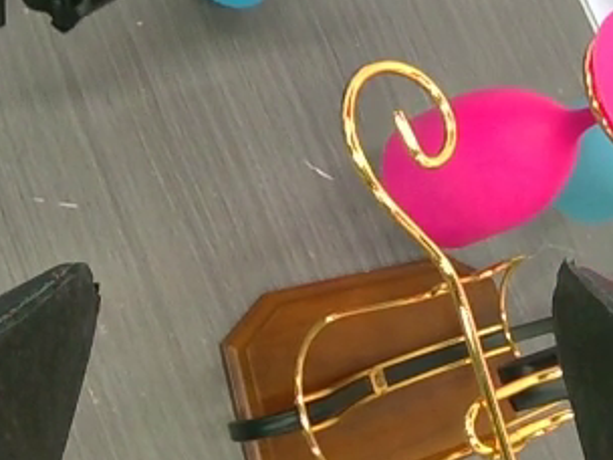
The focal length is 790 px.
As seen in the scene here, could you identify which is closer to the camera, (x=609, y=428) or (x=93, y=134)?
(x=609, y=428)

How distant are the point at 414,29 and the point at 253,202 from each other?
0.210 m

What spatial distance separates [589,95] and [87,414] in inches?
12.87

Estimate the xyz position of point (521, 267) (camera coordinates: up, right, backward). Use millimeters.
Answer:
(-29, 167, -614)

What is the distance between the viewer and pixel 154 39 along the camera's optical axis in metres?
0.538

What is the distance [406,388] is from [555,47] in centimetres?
34.7

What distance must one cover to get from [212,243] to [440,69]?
24.4cm

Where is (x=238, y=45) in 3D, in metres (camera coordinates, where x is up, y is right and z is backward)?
(0.132, -0.048, -0.563)

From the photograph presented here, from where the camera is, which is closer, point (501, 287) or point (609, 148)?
point (609, 148)

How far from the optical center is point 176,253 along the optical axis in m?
0.510

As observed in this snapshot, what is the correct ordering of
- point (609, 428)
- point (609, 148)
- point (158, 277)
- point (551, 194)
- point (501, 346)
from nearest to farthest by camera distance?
point (609, 428), point (551, 194), point (609, 148), point (158, 277), point (501, 346)

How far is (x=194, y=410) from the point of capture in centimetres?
49.1

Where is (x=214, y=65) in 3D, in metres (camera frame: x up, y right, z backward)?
(0.115, -0.064, -0.552)

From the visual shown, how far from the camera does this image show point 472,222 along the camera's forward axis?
1.385ft

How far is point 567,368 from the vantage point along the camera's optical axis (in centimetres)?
14.3

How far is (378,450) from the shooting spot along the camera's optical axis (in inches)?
20.35

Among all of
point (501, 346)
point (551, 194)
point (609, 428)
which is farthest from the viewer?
point (501, 346)

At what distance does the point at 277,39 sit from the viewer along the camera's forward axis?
0.577 meters

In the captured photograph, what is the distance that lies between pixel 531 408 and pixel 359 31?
1.307 ft

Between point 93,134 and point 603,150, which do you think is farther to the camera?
point 93,134

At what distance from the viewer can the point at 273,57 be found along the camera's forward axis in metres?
0.573

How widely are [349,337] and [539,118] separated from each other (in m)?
0.213

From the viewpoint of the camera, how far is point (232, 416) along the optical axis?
49.9cm
